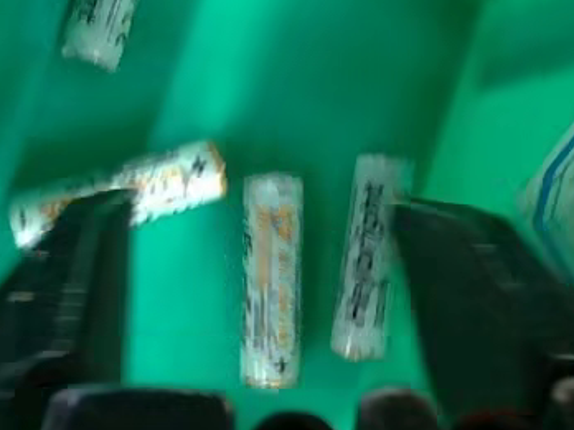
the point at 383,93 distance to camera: 179 mm
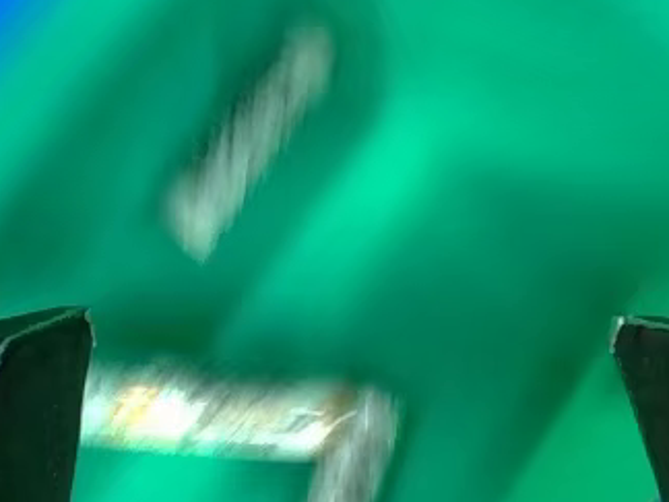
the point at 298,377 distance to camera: 192 mm
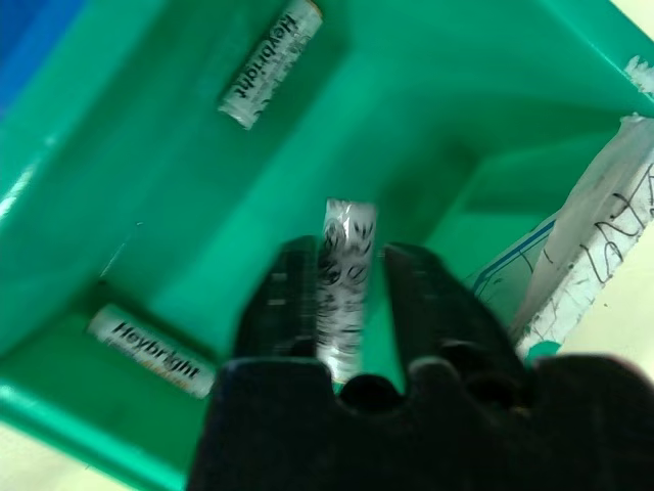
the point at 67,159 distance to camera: 88 mm
